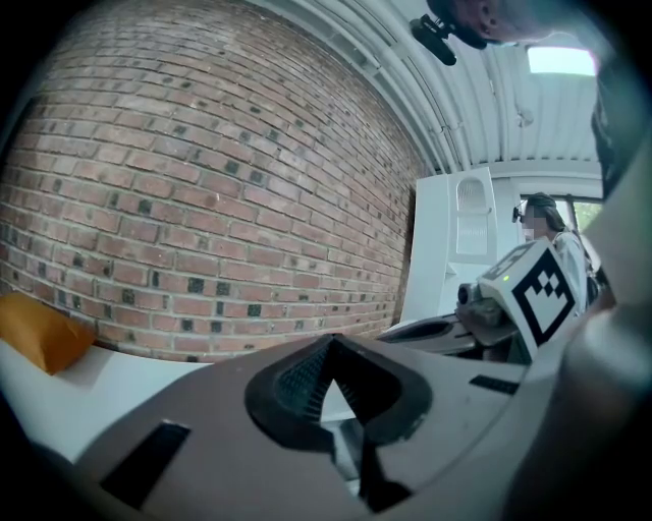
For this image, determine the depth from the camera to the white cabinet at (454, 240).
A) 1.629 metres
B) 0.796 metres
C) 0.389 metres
B
